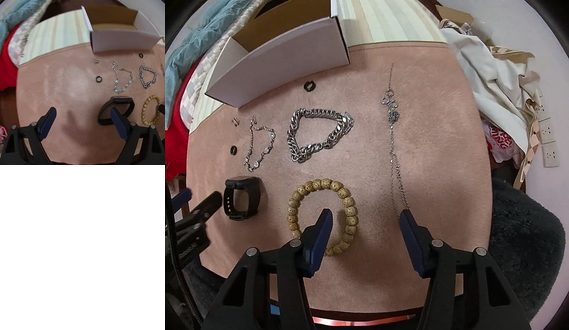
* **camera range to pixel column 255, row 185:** 13.9 centimeters.
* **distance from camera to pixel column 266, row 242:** 14.8 centimeters.
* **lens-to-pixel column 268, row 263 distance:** 6.1 centimeters.
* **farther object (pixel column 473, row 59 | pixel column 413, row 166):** Pixel column 473, row 59.
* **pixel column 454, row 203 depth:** 13.2 centimeters.
